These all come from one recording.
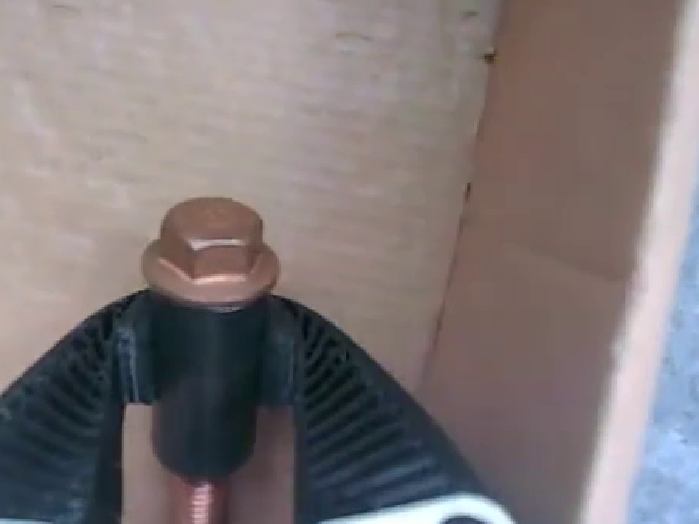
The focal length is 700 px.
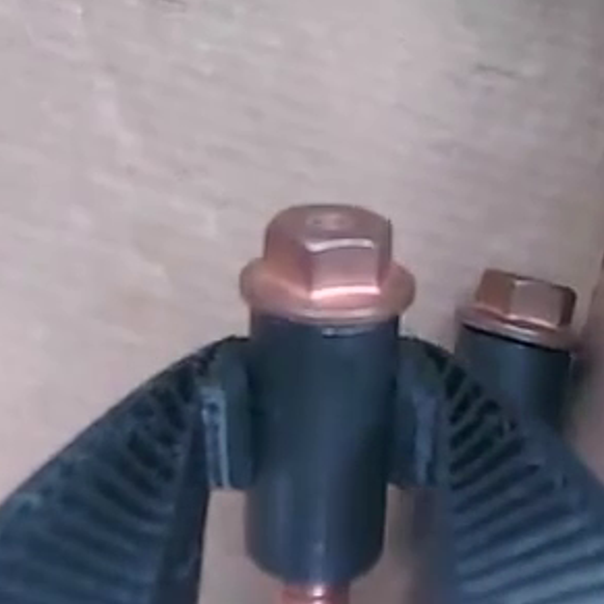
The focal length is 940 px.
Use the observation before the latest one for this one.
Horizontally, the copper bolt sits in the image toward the left.
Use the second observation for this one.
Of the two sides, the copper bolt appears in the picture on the right.
